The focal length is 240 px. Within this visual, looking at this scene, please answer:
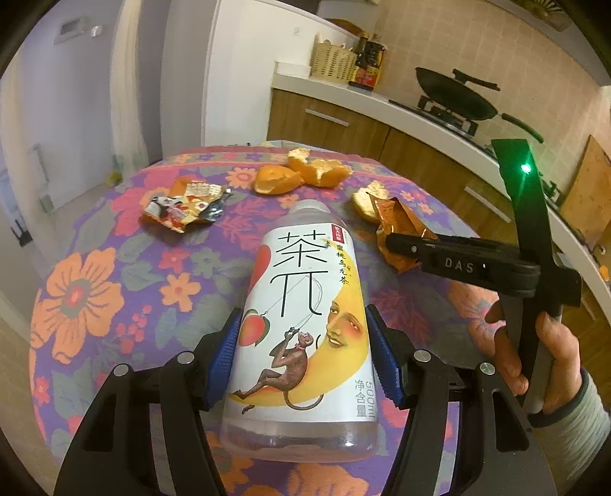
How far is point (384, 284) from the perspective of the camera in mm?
205

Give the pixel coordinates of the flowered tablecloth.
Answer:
(96, 290)

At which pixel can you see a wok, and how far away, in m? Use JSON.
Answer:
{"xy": [455, 92], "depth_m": 0.459}

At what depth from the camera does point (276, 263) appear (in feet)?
0.379

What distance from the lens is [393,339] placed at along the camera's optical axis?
0.087m

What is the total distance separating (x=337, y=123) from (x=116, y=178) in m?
0.801

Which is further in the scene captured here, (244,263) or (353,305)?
(244,263)

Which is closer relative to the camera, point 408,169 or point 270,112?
point 408,169

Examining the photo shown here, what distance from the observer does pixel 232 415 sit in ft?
0.220

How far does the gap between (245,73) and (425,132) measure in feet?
1.624

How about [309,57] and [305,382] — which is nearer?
[305,382]

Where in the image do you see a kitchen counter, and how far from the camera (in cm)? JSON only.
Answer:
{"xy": [371, 102], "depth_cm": 47.1}

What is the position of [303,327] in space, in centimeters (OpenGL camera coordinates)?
(-0.1, -2.9, -8.9)

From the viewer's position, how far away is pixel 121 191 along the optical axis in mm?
231

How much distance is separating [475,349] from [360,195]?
0.213 metres

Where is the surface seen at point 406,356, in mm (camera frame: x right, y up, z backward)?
(38, -39, -77)

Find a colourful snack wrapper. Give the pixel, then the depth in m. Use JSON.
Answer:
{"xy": [183, 206], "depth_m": 0.185}

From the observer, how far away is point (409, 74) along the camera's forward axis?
0.759 meters

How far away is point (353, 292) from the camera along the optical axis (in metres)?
0.106

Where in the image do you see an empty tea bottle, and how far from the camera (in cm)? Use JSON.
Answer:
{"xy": [306, 260], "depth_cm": 11.4}

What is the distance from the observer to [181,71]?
45.4 centimetres

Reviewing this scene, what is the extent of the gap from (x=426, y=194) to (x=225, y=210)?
0.322m
